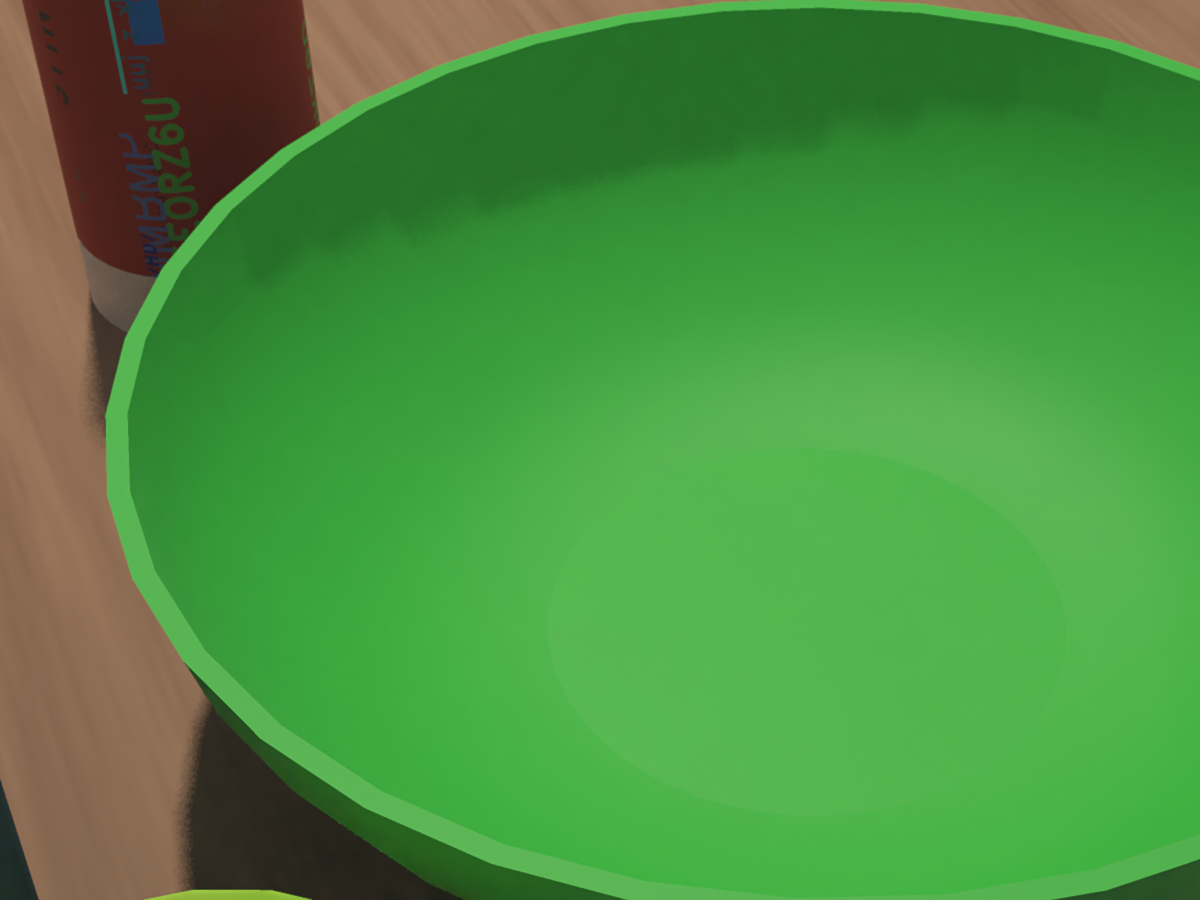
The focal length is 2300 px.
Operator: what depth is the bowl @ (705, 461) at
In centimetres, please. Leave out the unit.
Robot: 38.2
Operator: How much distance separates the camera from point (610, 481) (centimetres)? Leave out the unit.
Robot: 37.8
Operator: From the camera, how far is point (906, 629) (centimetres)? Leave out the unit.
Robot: 35.1
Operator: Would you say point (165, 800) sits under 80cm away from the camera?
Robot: Yes.
